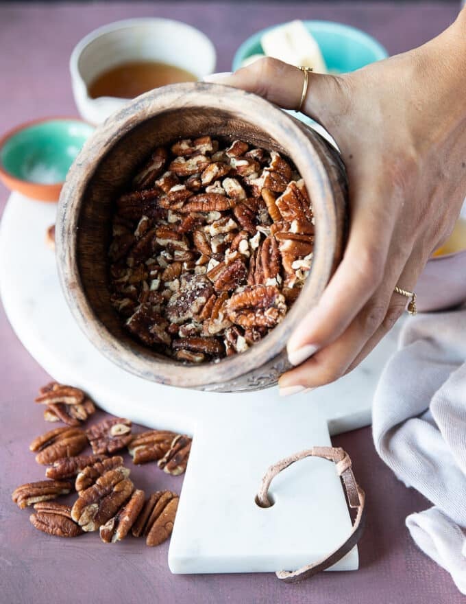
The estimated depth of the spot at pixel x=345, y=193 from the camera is 42.9cm.
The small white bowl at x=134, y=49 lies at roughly 68.7cm from the camera.
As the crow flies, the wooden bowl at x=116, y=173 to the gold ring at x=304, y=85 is 9.4cm.
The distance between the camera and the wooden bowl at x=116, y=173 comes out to 47.2cm.
